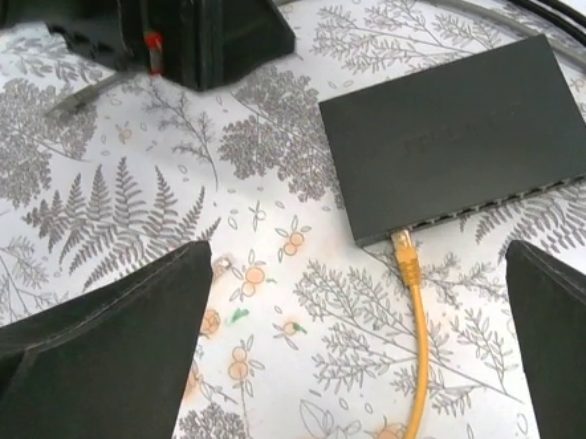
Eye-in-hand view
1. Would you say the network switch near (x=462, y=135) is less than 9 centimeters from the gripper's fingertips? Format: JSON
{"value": false}
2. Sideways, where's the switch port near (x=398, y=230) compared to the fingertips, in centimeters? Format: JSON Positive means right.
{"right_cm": 2.3}
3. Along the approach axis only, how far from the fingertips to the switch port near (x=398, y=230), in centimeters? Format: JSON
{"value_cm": 10.7}
